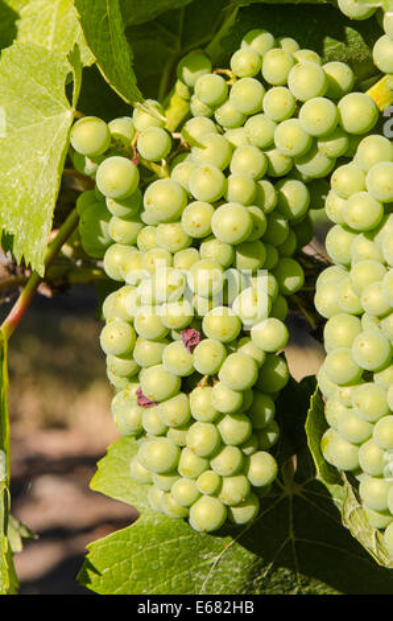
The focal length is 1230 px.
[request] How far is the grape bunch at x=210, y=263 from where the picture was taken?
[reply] 15.5 inches from the camera.
